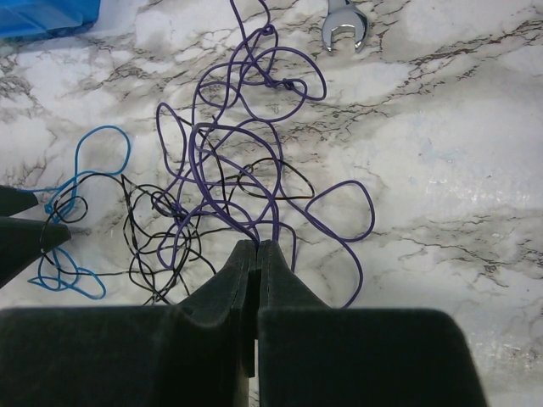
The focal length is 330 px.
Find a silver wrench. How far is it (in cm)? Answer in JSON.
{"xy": [345, 17], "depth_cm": 20.7}
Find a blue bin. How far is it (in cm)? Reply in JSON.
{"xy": [23, 17], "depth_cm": 25.4}
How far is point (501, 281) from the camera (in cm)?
17.3
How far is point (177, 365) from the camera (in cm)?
3.9
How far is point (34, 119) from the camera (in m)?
0.31
